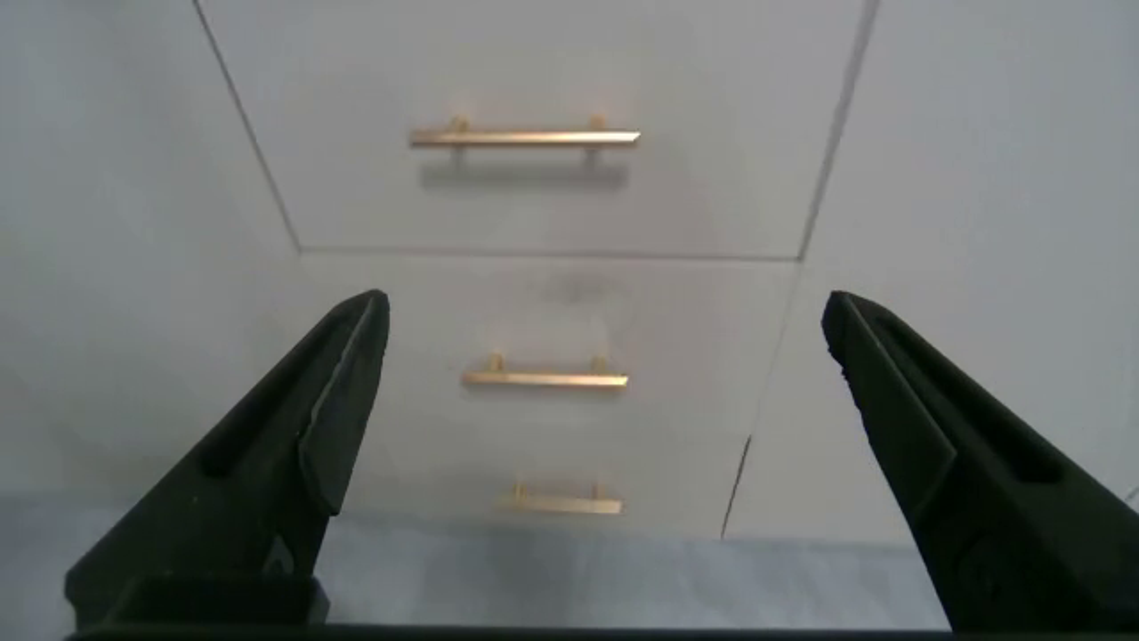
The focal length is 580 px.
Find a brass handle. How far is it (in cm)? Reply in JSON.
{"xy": [456, 136], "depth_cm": 37.5}
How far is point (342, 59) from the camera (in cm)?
36.5
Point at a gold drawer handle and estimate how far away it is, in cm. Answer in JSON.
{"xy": [598, 380], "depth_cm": 54.4}
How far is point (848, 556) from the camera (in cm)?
79.8
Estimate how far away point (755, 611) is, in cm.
75.6
